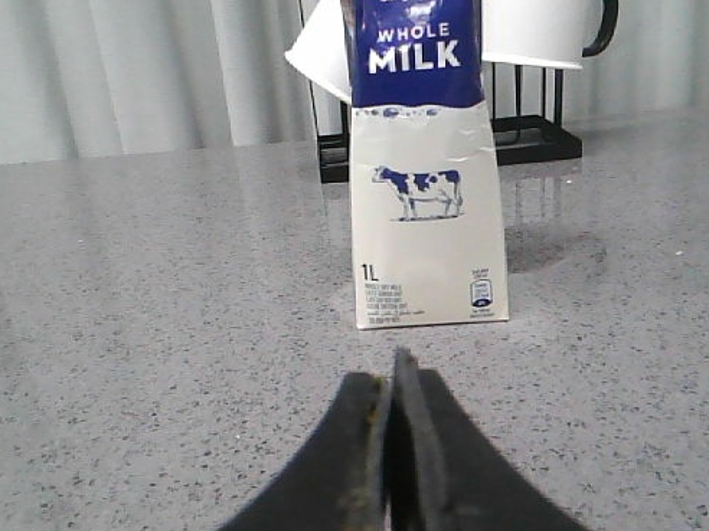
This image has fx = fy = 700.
1. Say which is more distant from the camera: pixel (154, 143) or pixel (215, 325).
[A] pixel (154, 143)
[B] pixel (215, 325)
[A]
2. Work out how far pixel (650, 98) is from the camera's viewpoint.
[A] 30.0 inches
[B] 60.5 inches
[A]
3. Pixel (172, 379) is how far from pixel (215, 325)?
[A] 7.3 inches
[B] 3.1 inches
[C] 4.8 inches
[D] 2.0 inches
[D]
4. depth from camera for pixel (470, 429)
[A] 2.0 inches
[B] 3.6 inches
[B]
5. From where this photo was taken, how far away is pixel (630, 344)?
[A] 12.2 inches
[B] 18.1 inches
[A]
6. Which is closer: pixel (172, 379), pixel (5, 330)?
[A] pixel (172, 379)
[B] pixel (5, 330)
[A]
